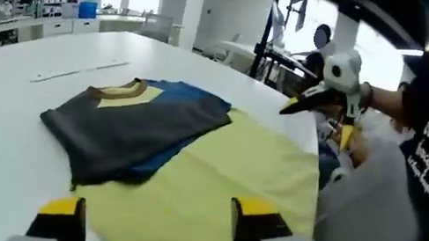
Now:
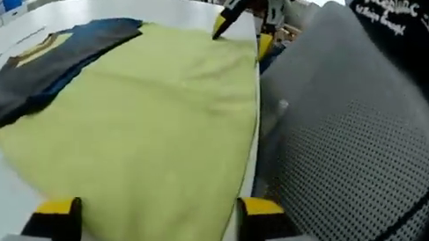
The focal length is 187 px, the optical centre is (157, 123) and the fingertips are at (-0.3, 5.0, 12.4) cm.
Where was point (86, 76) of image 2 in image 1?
[183, 158]
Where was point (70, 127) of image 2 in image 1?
[172, 221]
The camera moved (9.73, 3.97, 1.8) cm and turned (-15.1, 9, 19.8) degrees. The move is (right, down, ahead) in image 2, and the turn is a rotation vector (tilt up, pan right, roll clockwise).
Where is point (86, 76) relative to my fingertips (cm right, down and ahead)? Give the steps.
In image 1: (183, 158)
Lens distortion: too large to triangulate
Depth: about 23.1 cm
Right of the camera: about -9.4 cm
Down from the camera: about -6.3 cm
From the fingertips = (right, down, depth) - fingertips = (-9.4, -6.3, 23.1) - (-0.3, 5.0, 12.4) = (-9.1, -11.3, 10.7) cm
Is that point where the fingertips would close? no
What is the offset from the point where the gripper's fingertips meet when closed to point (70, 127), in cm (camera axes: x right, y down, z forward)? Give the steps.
In image 1: (172, 221)
Lens distortion: too large to triangulate
Depth: about 16.9 cm
Right of the camera: about -8.4 cm
Down from the camera: about 0.5 cm
From the fingertips = (right, down, depth) - fingertips = (-8.4, 0.5, 16.9) - (-0.3, 5.0, 12.4) = (-8.1, -4.5, 4.5) cm
Is that point where the fingertips would close? no
